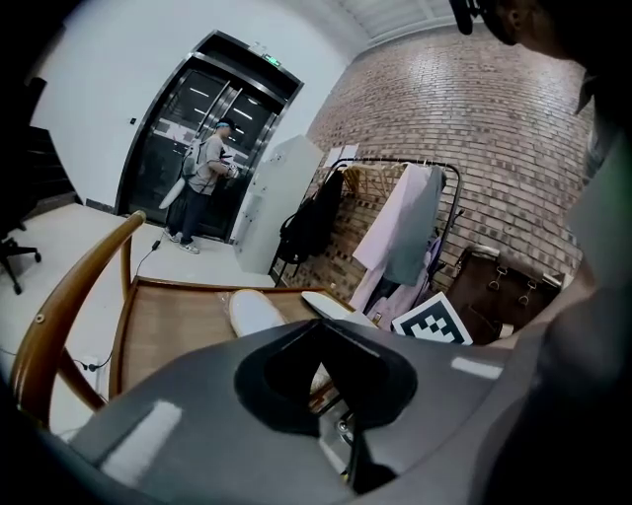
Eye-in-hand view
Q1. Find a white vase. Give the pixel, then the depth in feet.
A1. I can't see the white vase here.

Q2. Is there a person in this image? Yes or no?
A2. yes

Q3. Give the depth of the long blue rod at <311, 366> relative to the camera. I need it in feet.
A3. No long blue rod in view, so I can't say.

